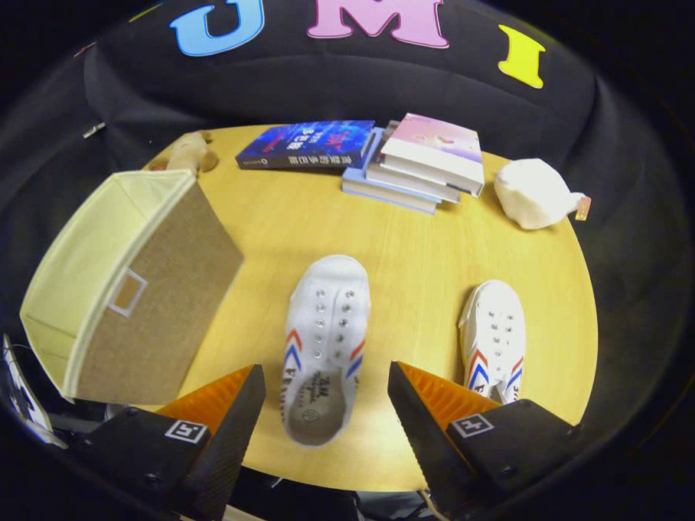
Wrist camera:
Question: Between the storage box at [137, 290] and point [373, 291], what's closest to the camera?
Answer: the storage box at [137, 290]

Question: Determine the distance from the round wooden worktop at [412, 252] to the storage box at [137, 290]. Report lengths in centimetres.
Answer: around 33.8 cm

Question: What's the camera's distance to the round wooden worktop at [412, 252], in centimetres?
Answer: around 35.3 cm

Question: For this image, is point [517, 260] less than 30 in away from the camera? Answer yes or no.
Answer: yes

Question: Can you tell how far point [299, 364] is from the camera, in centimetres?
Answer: around 20.2 cm

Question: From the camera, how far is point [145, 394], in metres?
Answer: around 0.161 m

